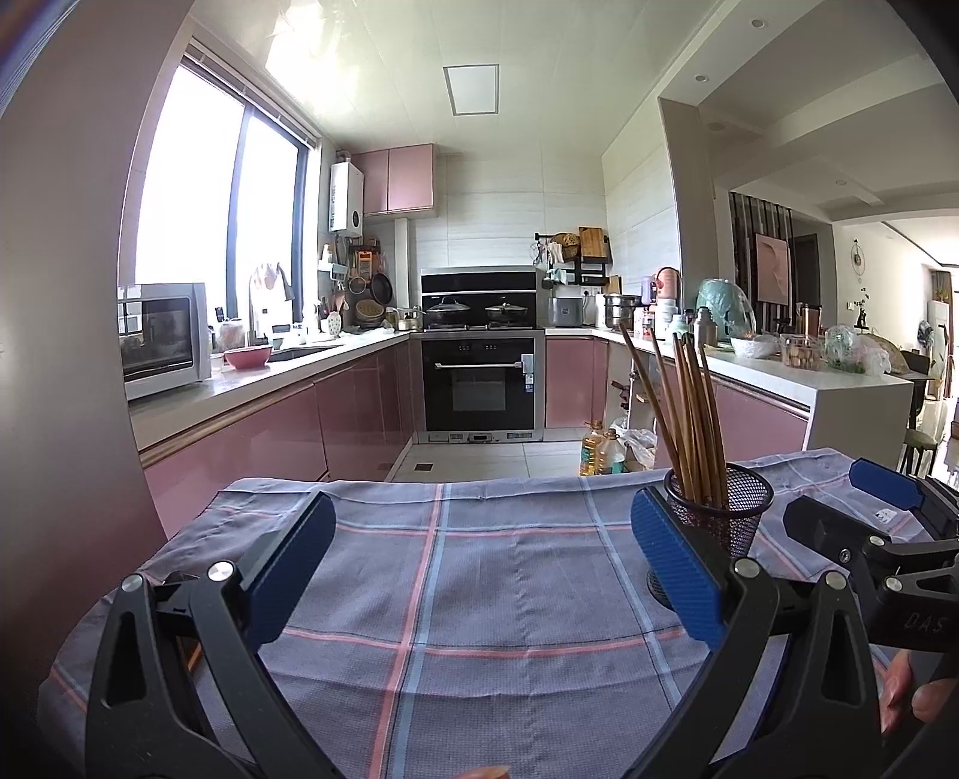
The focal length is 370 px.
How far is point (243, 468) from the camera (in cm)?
68.8
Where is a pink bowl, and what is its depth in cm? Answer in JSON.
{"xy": [247, 357], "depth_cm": 98.5}
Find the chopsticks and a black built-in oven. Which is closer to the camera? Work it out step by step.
Chopsticks: pixel (684, 414), depth ≈ 27.8 cm
Black built-in oven: pixel (478, 384), depth ≈ 252.5 cm
Comparison: 27.8 < 252.5
Closer to the camera: chopsticks
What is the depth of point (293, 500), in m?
0.379
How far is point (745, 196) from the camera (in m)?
2.664
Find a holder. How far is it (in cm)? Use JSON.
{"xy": [721, 516], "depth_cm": 19.1}
